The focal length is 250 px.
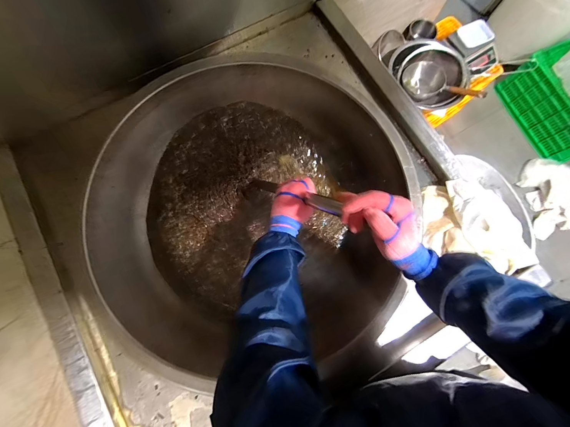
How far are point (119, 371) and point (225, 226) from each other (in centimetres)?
39.1

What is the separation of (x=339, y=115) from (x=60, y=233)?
748 millimetres

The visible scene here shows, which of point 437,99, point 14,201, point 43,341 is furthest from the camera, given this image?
point 437,99

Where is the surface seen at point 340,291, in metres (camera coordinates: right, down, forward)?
(0.151, 0.211, 0.677)

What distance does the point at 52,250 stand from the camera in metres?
0.561

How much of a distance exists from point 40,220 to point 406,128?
923 mm

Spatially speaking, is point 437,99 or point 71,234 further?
point 437,99

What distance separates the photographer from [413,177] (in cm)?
58.7

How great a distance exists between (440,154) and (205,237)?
64.2 cm

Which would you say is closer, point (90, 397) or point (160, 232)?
point (90, 397)

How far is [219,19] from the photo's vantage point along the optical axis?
686 mm

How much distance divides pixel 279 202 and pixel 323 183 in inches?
12.31

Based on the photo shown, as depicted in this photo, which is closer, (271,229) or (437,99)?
(271,229)

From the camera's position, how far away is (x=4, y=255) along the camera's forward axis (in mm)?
494

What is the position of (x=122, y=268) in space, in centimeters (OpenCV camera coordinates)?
(-35.8, 12.1, 55.0)

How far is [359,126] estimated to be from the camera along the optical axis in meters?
0.660

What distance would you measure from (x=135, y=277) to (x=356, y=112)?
0.657m

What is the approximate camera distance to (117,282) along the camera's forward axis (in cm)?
53.2

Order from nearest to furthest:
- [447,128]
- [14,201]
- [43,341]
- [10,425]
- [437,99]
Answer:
[10,425] → [43,341] → [14,201] → [437,99] → [447,128]

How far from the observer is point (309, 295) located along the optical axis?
2.195 ft

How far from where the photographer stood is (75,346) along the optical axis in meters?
0.513

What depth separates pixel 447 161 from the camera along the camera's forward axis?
0.618 meters

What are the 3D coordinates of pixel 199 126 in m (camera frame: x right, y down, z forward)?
(-0.234, -0.239, 0.686)
